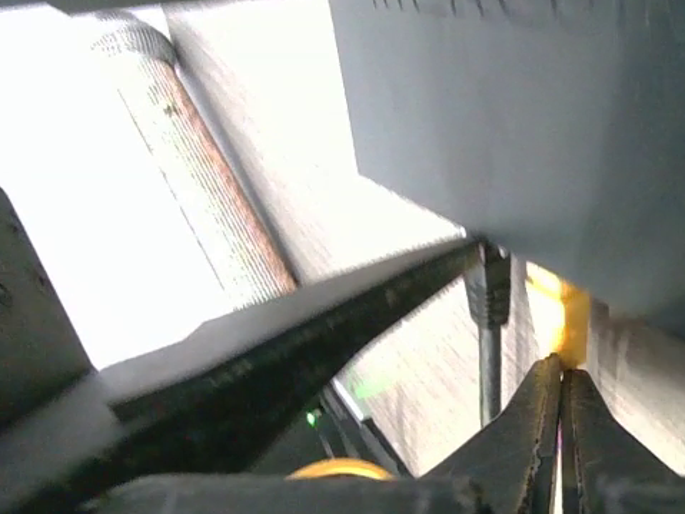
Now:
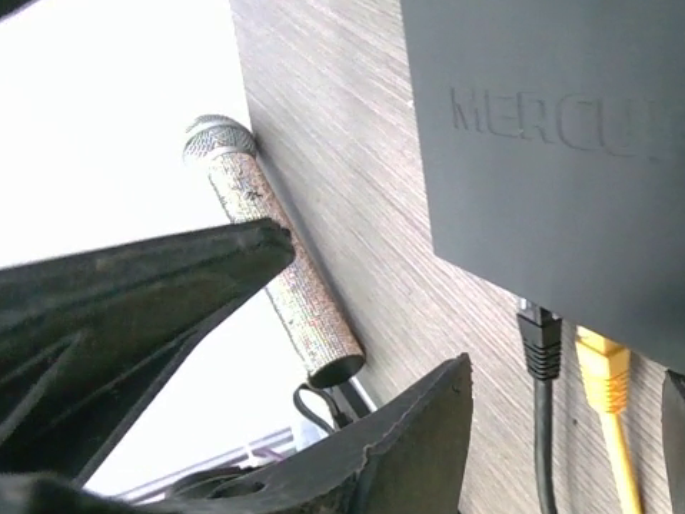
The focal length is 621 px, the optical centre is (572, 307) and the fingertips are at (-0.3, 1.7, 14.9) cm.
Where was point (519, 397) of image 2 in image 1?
[465, 347]
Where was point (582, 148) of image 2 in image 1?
[530, 20]
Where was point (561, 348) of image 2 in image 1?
[510, 290]
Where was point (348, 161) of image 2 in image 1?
[278, 74]
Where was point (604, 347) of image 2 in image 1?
[560, 290]
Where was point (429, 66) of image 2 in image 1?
out of view
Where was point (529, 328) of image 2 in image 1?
[473, 268]
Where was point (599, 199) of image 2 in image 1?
[555, 93]
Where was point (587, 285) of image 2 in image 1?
[536, 203]
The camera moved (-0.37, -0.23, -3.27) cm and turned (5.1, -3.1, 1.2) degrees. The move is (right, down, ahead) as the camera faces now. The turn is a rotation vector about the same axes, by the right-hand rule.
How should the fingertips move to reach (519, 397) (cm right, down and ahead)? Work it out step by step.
In image 1: (465, 347)
Lens distortion: small
Without the rotation = (465, 347) rotated by (-5.1, 3.1, -1.2) degrees = (500, 404)
Shift in x = 500 - 519 = -19 px
Pixels from centre = 500 - 572 = -72 px
Depth = (focal length · move right - pixels from centre · move ahead) / shift = (621 · (-0.37) - (-72) · (-3.27)) / (-19) = (-229.77 - 235.44) / (-19) = -465.21 / (-19) = 24.5 cm
Right of the camera = (x - centre x) · depth / focal length = (519 - 572) · 24.5 / 621 = -2.1 cm
Down from the camera = (y - centre y) · depth / focal length = (397 - 307) · 24.5 / 621 = 3.6 cm
From the fingertips = (right, down, depth) - fingertips = (-2.1, 3.6, 24.5) - (-0.3, 1.7, 14.9) = (-1.8, 1.9, 9.6) cm
Would the fingertips close on that exact spot? no
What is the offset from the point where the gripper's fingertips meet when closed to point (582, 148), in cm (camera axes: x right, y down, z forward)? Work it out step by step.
In image 1: (530, 20)
Lens distortion: small
Without the rotation = (530, 20) rotated by (-5.1, 3.1, -1.2) degrees = (559, 86)
Shift in y = 86 - 148 = -62 px
Pixels from centre = 86 - 307 = -221 px
Depth = (focal length · move down - pixels from centre · move ahead) / shift = (621 · (-0.23) - (-221) · (-3.27)) / (-62) = (-142.83 - 722.67) / (-62) = -865.5 / (-62) = 14.0 cm
Right of the camera = (x - centre x) · depth / focal length = (582 - 572) · 14.0 / 621 = 0.2 cm
Down from the camera = (y - centre y) · depth / focal length = (148 - 307) · 14.0 / 621 = -3.6 cm
From the fingertips = (right, down, depth) - fingertips = (0.2, -3.6, 14.0) - (-0.3, 1.7, 14.9) = (0.5, -5.3, -0.9) cm
Would the fingertips close on that exact spot? no
